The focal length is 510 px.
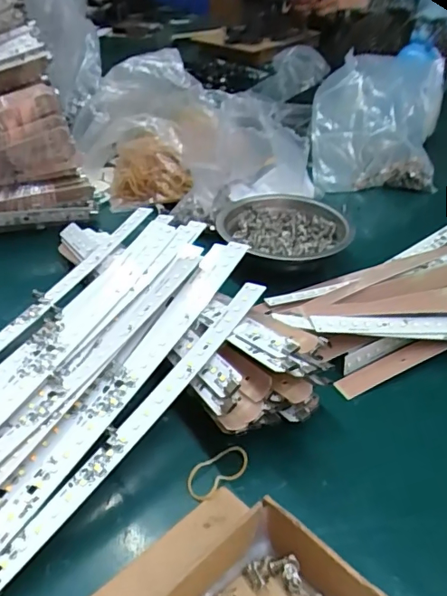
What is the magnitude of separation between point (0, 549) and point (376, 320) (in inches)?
10.97

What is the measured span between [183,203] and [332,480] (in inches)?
13.51

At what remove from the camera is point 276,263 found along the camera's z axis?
1.486 feet

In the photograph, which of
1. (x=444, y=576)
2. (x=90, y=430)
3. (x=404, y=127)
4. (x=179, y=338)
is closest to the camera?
(x=444, y=576)

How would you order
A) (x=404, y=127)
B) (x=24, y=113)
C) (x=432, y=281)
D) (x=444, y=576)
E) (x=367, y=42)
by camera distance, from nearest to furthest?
1. (x=444, y=576)
2. (x=432, y=281)
3. (x=24, y=113)
4. (x=404, y=127)
5. (x=367, y=42)

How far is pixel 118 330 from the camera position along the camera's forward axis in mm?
345

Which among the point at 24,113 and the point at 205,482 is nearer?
the point at 205,482

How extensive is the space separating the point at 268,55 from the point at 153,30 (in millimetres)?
466

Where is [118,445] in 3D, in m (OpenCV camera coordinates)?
(-0.058, 0.081, 0.278)

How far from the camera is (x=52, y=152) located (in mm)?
493

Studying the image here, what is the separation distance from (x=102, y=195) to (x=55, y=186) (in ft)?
0.284

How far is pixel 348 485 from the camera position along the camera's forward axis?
0.298 meters

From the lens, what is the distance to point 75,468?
0.895 ft

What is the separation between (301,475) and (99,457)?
11.9cm

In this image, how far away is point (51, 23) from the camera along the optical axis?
2.353ft

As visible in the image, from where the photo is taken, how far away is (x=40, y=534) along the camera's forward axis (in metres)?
0.251

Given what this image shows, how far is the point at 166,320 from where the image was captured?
343 mm

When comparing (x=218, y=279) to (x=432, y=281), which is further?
(x=432, y=281)

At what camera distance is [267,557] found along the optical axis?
0.831ft

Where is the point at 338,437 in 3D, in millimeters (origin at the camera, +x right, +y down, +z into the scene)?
(75, 90, 327)

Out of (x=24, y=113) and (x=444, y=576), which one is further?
(x=24, y=113)

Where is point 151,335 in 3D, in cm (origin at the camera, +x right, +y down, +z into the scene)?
(-4.7, 2.5, 33.5)

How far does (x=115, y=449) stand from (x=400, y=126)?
0.533m
